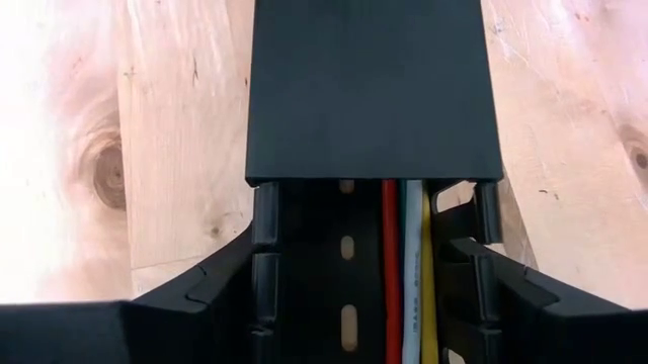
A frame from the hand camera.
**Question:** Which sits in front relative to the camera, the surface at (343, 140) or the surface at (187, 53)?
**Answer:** surface at (343, 140)

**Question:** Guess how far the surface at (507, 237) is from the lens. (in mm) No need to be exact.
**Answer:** 109

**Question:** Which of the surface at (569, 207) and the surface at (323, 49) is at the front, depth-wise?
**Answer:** surface at (323, 49)

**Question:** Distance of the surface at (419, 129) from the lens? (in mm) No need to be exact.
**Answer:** 70

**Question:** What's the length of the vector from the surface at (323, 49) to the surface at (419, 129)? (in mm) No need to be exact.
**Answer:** 28

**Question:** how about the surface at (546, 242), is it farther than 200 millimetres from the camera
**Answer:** No

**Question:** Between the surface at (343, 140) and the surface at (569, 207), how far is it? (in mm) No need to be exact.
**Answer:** 92

